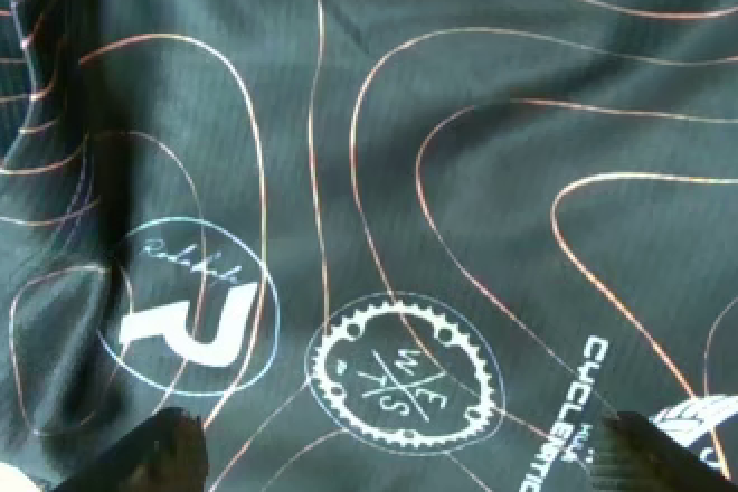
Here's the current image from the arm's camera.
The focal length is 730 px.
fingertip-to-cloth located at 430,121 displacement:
0.7 centimeters to the right, 2.2 centimeters up, 6.6 centimeters forward.
